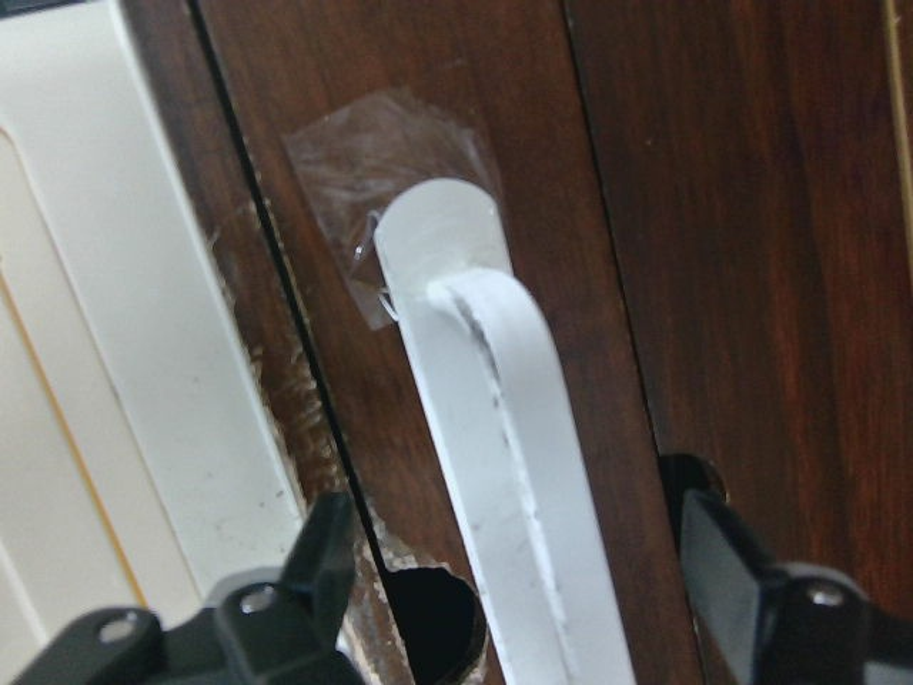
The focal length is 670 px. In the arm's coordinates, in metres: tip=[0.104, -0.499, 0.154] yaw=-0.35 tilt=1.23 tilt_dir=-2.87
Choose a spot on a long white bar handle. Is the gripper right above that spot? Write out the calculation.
Long white bar handle: at (480, 348)
Where the gripper would land: (516, 502)
Error right in the picture ≈ -0.009 m
Error up in the picture ≈ 0.047 m
Picture right, in the arm's axes = (cos(yaw), sin(yaw)) = (cos(-0.35), sin(-0.35)) = (0.939, -0.343)
Picture up, in the arm's axes = (-sin(yaw), cos(yaw)) = (0.343, 0.939)
Move = error right × picture right + error up × picture up = -0.009 × (0.939, -0.343) + 0.047 × (0.343, 0.939) = (0.008, 0.047) m
Goal = tip + move = (0.104, -0.499) + (0.008, 0.047) = (0.112, -0.452) m
Length of the move = √(0.008² + 0.047²) = 0.048 m
Lined up (within 0.02 m)? 0.048 ≥ 0.02, so no
